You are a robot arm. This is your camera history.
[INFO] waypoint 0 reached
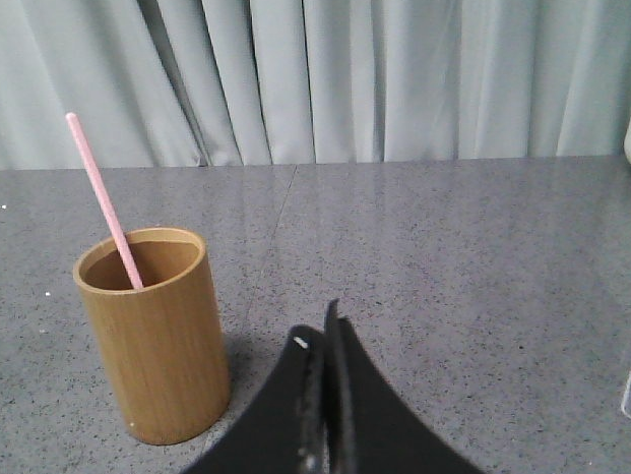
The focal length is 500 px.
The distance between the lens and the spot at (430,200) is 65.9 centimeters.
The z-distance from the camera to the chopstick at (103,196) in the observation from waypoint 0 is 34.2 centimeters.
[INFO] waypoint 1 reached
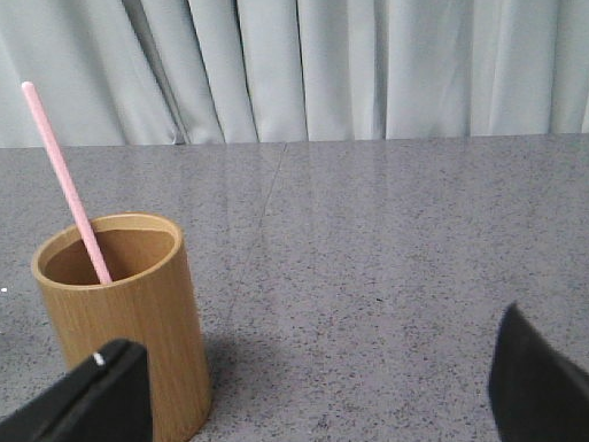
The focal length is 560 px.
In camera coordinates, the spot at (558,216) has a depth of 56.8 centimeters.
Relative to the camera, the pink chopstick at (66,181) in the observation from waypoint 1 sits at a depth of 34.4 centimeters.
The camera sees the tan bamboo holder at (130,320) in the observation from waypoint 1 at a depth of 30.2 centimeters.
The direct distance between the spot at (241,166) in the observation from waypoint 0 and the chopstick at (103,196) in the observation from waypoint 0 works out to 47.1 centimeters.
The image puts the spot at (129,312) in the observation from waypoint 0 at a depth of 29.5 centimeters.
